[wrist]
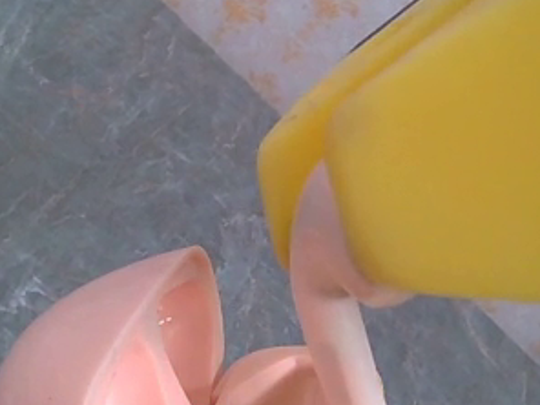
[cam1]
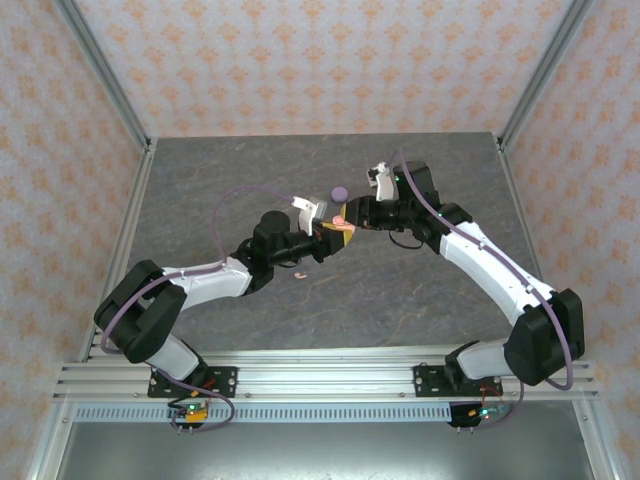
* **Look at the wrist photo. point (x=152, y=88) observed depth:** 0.542 meters.
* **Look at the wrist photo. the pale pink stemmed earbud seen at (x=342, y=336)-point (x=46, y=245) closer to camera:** The pale pink stemmed earbud seen at (x=342, y=336).
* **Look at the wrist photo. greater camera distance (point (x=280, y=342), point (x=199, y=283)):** Point (x=280, y=342).
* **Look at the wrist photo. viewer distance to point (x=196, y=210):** 0.461 meters.
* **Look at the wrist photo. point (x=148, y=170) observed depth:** 0.462 meters.
